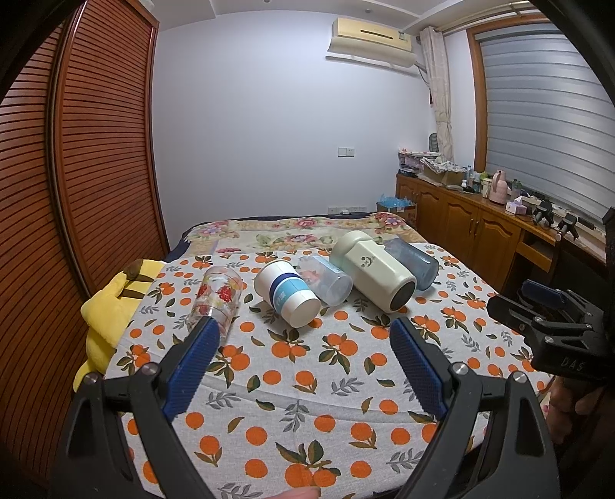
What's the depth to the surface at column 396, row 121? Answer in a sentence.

The surface at column 396, row 121 appears at a camera distance of 204.1 cm.

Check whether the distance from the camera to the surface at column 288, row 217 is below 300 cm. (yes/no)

Yes.

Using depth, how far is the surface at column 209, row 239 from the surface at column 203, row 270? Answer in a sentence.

As the crow flies, the surface at column 209, row 239 to the surface at column 203, row 270 is 82.3 cm.

